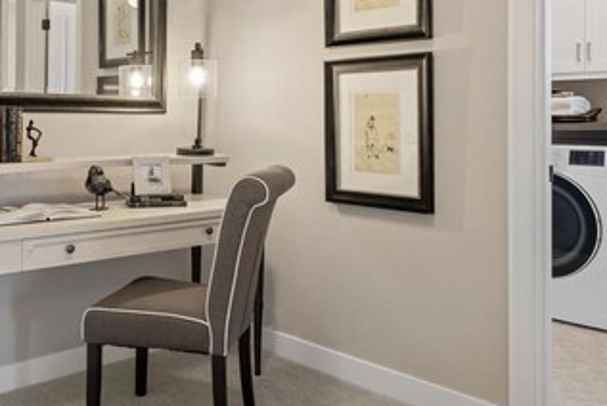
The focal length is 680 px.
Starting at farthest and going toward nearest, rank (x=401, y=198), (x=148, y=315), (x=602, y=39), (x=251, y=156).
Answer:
1. (x=602, y=39)
2. (x=251, y=156)
3. (x=401, y=198)
4. (x=148, y=315)

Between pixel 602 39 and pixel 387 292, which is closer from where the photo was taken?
pixel 387 292

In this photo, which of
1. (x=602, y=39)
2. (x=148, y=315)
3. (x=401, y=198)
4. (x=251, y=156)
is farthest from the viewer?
(x=602, y=39)

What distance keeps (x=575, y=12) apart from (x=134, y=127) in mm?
2875

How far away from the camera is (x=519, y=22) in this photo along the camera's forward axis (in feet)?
7.84

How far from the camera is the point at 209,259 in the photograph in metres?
3.57

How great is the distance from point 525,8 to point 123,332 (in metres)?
1.78

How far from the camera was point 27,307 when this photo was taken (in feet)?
9.51

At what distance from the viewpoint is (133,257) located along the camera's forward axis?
10.8ft

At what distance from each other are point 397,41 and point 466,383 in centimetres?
134

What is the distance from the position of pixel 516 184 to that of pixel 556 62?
235 cm

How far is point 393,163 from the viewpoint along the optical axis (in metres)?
2.82

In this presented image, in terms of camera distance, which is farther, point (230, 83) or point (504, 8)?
point (230, 83)

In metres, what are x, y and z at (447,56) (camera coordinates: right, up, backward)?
(0.54, 0.56, -2.63)

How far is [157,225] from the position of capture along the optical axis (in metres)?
2.71

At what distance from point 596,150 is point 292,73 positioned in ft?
6.08

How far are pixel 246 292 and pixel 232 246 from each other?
0.22 meters

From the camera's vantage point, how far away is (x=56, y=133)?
293 centimetres

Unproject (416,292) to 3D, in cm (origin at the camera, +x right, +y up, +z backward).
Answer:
(44, -34, -282)

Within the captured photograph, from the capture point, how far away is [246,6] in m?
3.34

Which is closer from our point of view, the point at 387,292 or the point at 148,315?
the point at 148,315

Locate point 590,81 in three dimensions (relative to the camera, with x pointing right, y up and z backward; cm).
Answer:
(184, 80, -458)

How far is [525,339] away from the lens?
2.52 meters
